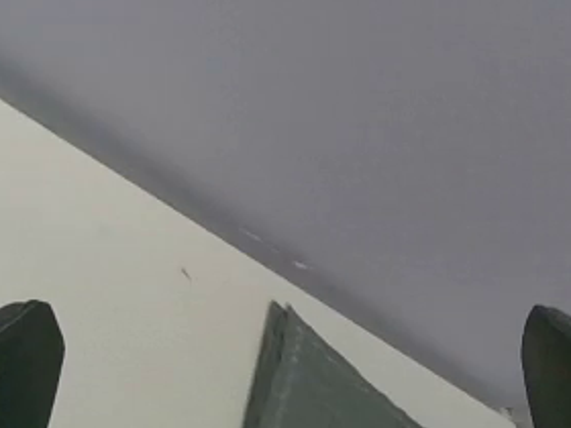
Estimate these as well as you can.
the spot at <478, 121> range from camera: 732 millimetres
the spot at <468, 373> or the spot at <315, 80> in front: The spot at <315, 80>
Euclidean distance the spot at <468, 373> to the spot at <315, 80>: 487 millimetres
